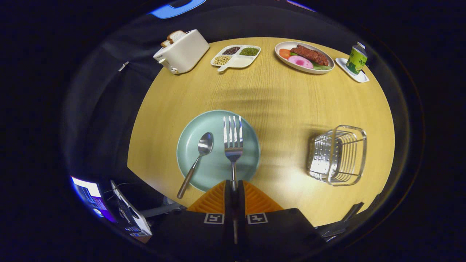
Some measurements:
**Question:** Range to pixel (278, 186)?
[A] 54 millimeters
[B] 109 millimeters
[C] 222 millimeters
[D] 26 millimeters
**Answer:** C

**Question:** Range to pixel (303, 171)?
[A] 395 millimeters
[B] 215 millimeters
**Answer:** B

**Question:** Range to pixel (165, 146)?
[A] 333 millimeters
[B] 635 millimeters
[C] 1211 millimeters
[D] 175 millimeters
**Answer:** A

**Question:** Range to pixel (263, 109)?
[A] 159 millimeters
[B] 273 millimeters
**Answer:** B

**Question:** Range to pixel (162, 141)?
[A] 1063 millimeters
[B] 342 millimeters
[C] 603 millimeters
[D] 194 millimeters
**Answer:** B

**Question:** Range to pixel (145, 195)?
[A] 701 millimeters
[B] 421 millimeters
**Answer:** A

